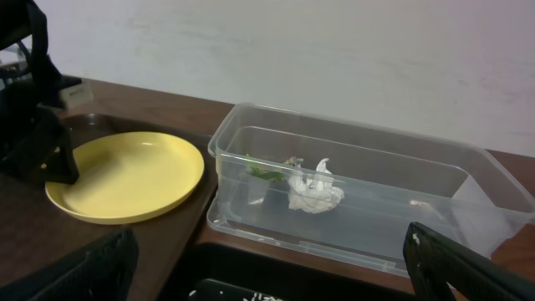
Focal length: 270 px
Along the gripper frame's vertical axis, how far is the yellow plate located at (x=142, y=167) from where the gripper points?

The gripper should go 4.4 in down.

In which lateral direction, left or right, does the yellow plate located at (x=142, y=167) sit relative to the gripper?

My answer: left.

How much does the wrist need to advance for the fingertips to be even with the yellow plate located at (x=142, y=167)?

Around 10.3 in forward.

